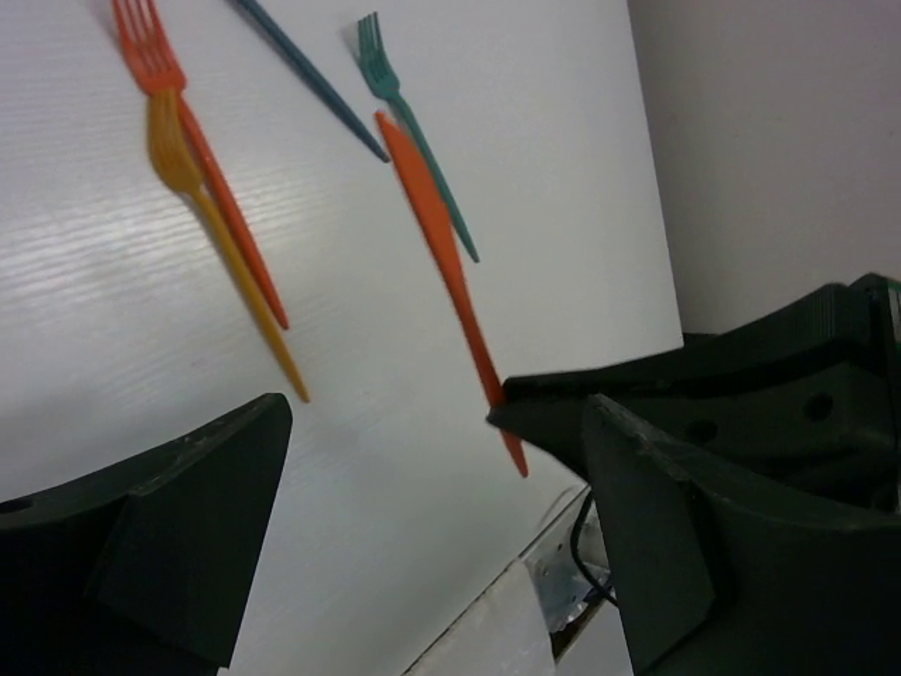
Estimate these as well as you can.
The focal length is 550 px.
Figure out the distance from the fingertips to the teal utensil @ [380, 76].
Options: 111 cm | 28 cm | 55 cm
28 cm

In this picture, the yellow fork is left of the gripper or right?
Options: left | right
left

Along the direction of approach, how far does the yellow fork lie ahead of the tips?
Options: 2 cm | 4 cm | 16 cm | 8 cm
16 cm

